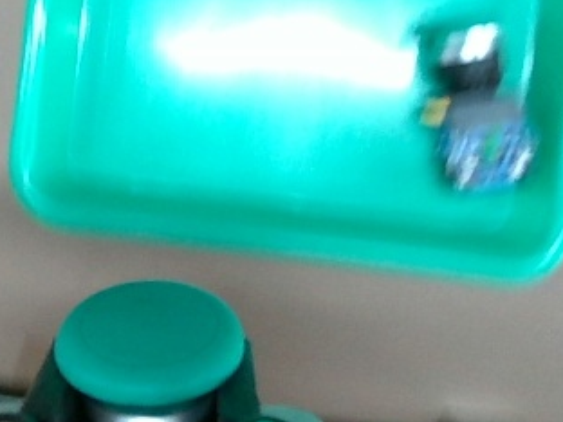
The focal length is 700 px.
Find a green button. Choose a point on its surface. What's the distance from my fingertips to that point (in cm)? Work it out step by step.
Where the fingertips would meet: at (155, 381), depth ≈ 16.4 cm
Green button: at (147, 341), depth ≈ 13.7 cm
Forward = object depth - fingertip depth = 13.7 - 16.4 = -2.7 cm
Right of the fingertips ≈ 0.0 cm
Down from the fingertips ≈ -1.8 cm
Distance = √(forward² + right² + down²) = √((-2.7)² + 0.0² + (-1.8)²) = 3.2 cm
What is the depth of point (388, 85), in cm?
32.7
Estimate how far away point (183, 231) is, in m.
0.313
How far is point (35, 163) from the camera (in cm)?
31.7
